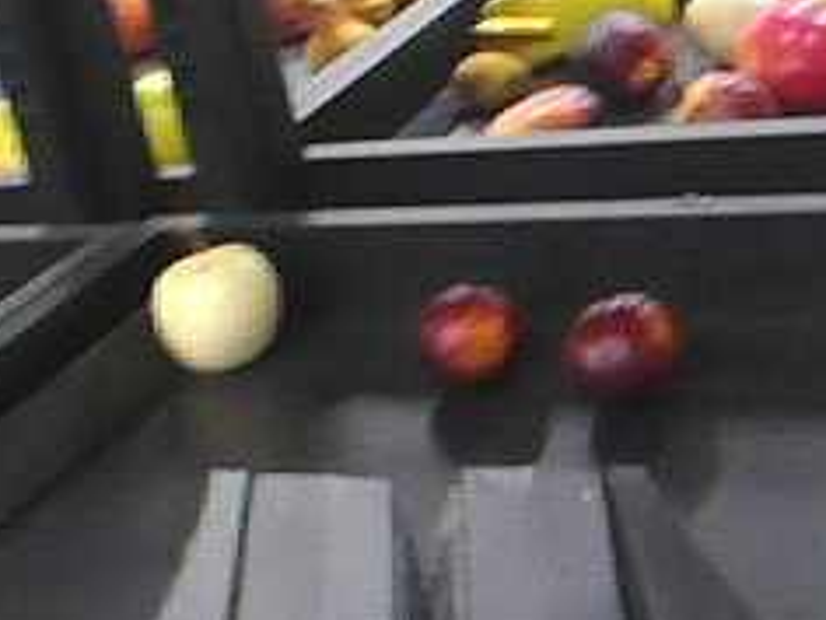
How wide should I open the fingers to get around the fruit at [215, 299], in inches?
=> 3.3 inches
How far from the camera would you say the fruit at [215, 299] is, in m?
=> 1.103 meters
